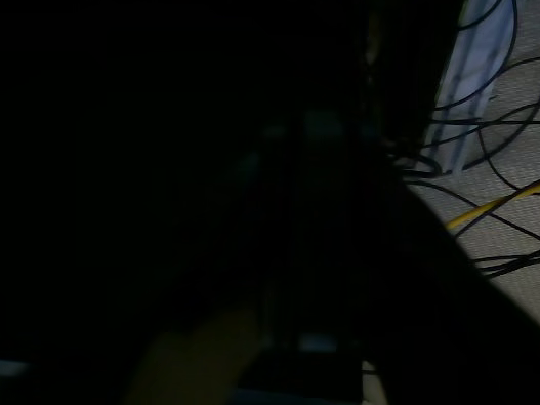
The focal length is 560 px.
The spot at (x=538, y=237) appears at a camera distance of 30.0 in.
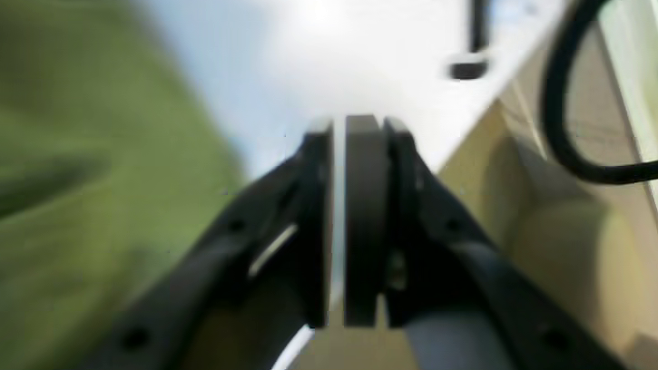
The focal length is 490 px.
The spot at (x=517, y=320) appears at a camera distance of 2.5 in.
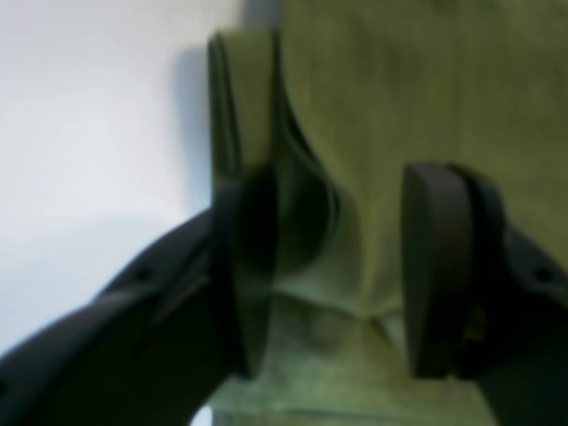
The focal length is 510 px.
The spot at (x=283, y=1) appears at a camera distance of 5.6 in.
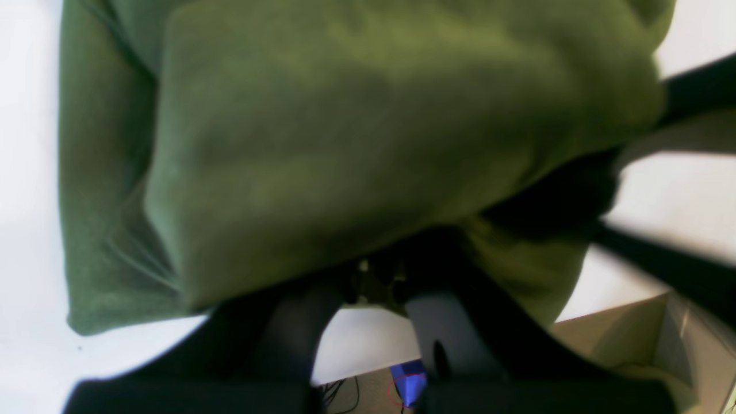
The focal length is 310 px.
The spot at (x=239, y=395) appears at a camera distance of 1.5 in.
